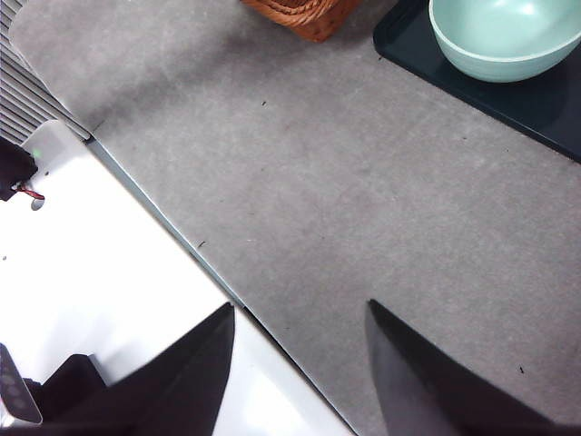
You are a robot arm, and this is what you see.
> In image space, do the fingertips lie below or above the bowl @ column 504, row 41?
below
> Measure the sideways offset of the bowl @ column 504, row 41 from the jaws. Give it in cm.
right by 18.1 cm
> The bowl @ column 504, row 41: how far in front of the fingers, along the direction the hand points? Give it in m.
0.287 m
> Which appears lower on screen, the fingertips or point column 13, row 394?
point column 13, row 394
